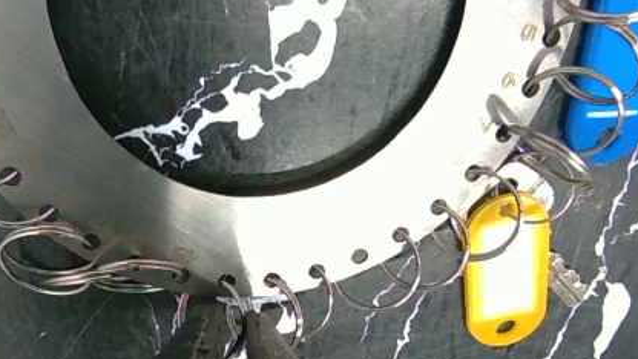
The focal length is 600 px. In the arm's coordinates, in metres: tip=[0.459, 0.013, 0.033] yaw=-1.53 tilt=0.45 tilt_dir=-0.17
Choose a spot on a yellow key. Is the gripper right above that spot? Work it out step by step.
Yellow key: at (506, 287)
Where the gripper would land: (228, 310)
Gap right in the picture ≈ 0.076 m
Gap up in the picture ≈ 0.003 m
Picture right, in the arm's axes = (cos(yaw), sin(yaw)) = (cos(-1.53), sin(-1.53)) = (0.041, -0.999)
Picture up, in the arm's axes = (-sin(yaw), cos(yaw)) = (0.999, 0.041)
Move = gap right × picture right + gap up × picture up = 0.076 × (0.041, -0.999) + 0.003 × (0.999, 0.041) = (0.006, -0.076) m
Goal = tip + move = (0.459, 0.013) + (0.006, -0.076) = (0.465, -0.063) m
Distance to move = √(0.006² + (-0.076)²) = 0.076 m
Lined up (within 0.02 m)? 0.076 ≥ 0.02, so no
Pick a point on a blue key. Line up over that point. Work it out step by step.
Blue key: at (606, 52)
Where the gripper would land: (228, 310)
Gap right in the picture ≈ 0.087 m
Gap up in the picture ≈ 0.064 m
Picture right, in the arm's axes = (cos(yaw), sin(yaw)) = (cos(-1.53), sin(-1.53)) = (0.041, -0.999)
Picture up, in the arm's axes = (-sin(yaw), cos(yaw)) = (0.999, 0.041)
Move = gap right × picture right + gap up × picture up = 0.087 × (0.041, -0.999) + 0.064 × (0.999, 0.041) = (0.068, -0.084) m
Goal = tip + move = (0.459, 0.013) + (0.068, -0.084) = (0.527, -0.071) m
Distance to move = √(0.068² + (-0.084)²) = 0.108 m
Lined up before the move (within 0.02 m)? 0.108 ≥ 0.02, so no
